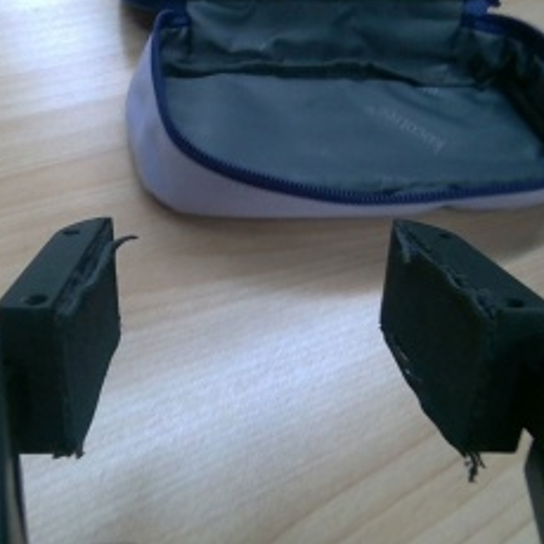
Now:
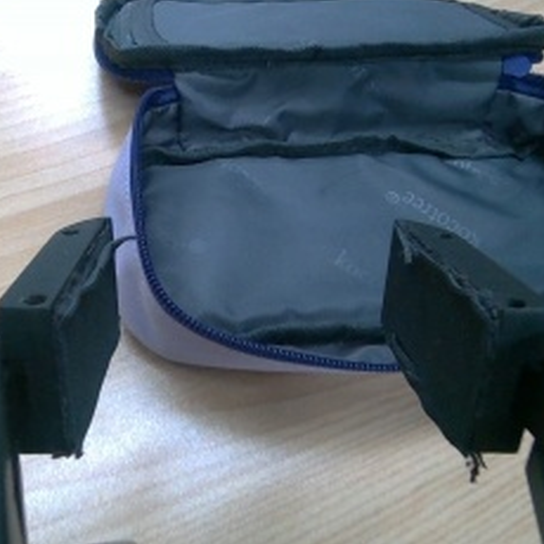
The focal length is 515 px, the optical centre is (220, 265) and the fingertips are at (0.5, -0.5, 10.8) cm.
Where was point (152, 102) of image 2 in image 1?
[166, 23]
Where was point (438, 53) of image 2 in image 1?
out of view
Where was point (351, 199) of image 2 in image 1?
[335, 111]
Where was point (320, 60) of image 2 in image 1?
out of view
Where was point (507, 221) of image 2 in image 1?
[467, 131]
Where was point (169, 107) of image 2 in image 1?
[180, 30]
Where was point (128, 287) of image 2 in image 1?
[148, 148]
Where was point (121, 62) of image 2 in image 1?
out of view
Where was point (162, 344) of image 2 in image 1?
[173, 193]
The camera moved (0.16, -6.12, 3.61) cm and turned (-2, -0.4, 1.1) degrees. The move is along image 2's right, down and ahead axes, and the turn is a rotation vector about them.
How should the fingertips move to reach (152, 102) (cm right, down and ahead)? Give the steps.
Same point in image 1: (166, 23)
Lens distortion: small
With the camera's turn undone = (166, 23) rotated by (2, 0.4, -1.1) degrees = (164, 2)
Shift in y = 2 − 102 = -100 px
Pixels from centre = 2 − 265 = -263 px
Depth = (focal length × move down − pixels from centre × move ahead) / shift = (515 × (-6.12) − (-263) × 3.61) / (-100) = (-3151.8 − (-949.43)) / (-100) = -2202.37 / (-100) = 22.0 cm
Right of the camera = (x − centre x) × depth / focal length = (152 − 220) × 22.0 / 515 = -2.9 cm
Down from the camera = (y − centre y) × depth / focal length = (102 − 265) × 22.0 / 515 = -7.0 cm
From the fingertips = (right, down, depth) − fingertips = (-2.9, -7.0, 22.0) − (0.5, -0.5, 10.8) = (-3.4, -6.5, 11.2) cm
Between the fingers? no
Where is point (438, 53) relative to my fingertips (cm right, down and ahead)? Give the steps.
Same point in image 1: out of view, so can't triangulate
Estimated depth ≈ 23.1 cm
Right of the camera ≈ 9.9 cm
Down from the camera ≈ -9.6 cm
From the fingertips = (right, down, depth) − fingertips = (9.9, -9.6, 23.1) − (0.5, -0.5, 10.8) = (9.4, -9.1, 12.3) cm
Between the fingers? no
